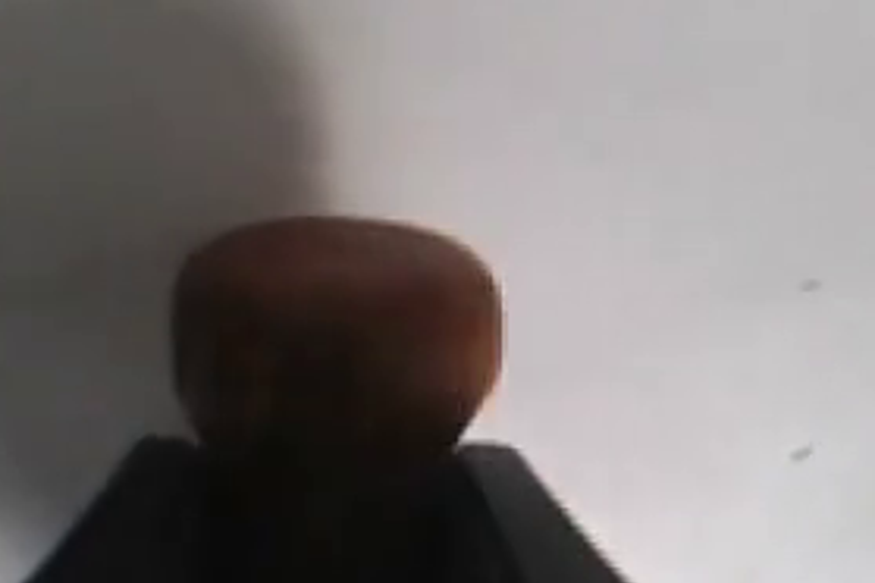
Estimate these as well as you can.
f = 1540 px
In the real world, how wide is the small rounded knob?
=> approx. 24 millimetres
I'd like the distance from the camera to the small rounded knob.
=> approx. 106 millimetres
